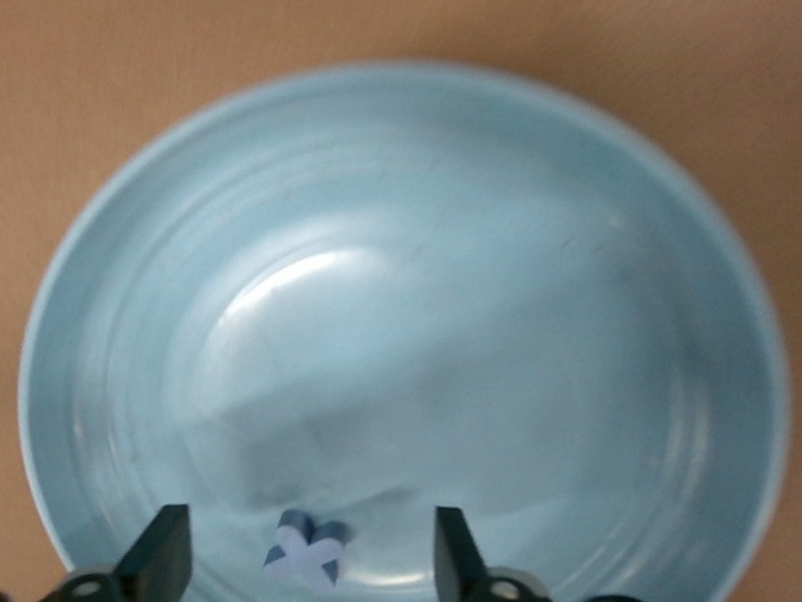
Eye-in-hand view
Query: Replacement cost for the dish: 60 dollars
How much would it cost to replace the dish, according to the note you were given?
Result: Replacing the dish would cost 60 dollars.
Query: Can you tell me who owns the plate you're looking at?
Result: No, I can't tell who owns the plate from what I see.
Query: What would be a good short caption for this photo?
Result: Gripper above a light blue plate
Query: Sideways adjustment for the blue plate at 529,275? No need to be exact.
Result: 60 mm to the right
Query: Find the depth of the blue plate at 529,275. No need to be exact.
Result: 150 mm
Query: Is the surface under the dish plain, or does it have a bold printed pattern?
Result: It looks plain brown, with no bold printed pattern.
